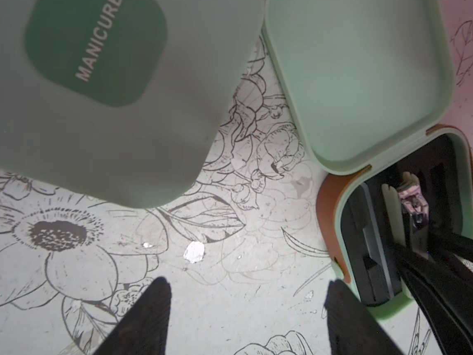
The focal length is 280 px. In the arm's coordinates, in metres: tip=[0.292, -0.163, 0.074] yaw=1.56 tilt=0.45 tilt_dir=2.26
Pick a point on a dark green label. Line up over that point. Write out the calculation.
Dark green label: pixel (97, 30)
Where the gripper would land: (211, 215)
Error right in the picture ≈ -0.043 m
Error up in the picture ≈ 0.085 m
Picture right, in the arm's axes = (cos(yaw), sin(yaw)) = (cos(1.56), sin(1.56)) = (0.011, 1.000)
Picture up, in the arm's axes = (-sin(yaw), cos(yaw)) = (-1.000, 0.011)
Move = error right × picture right + error up × picture up = -0.043 × (0.011, 1.000) + 0.085 × (-1.000, 0.011) = (-0.085, -0.042) m
New position = tip + move = (0.292, -0.163) + (-0.085, -0.042) = (0.207, -0.205) m
Length of the move = √((-0.085)² + (-0.042)²) = 0.095 m
Already lined up (within 0.02 m)? 0.095 ≥ 0.02, so no
